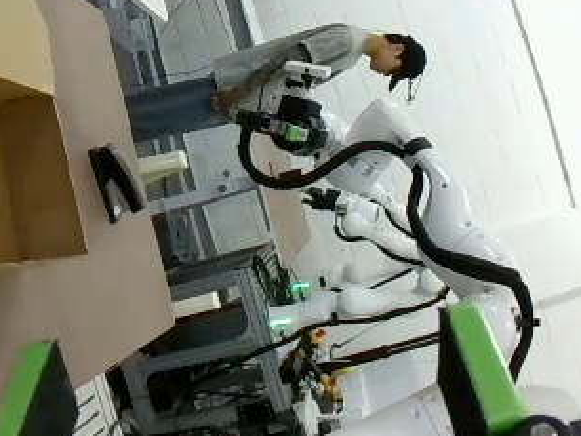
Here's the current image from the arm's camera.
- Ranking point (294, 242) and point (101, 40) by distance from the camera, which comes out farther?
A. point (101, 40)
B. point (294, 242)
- B
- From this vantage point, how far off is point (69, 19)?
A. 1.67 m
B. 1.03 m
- B
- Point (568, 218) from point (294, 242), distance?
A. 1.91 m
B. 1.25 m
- A
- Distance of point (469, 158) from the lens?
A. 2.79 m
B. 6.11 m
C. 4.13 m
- C
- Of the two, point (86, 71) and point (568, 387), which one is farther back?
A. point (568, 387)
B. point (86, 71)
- A
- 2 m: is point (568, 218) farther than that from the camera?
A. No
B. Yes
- B
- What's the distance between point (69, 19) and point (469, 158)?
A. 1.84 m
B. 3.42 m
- B
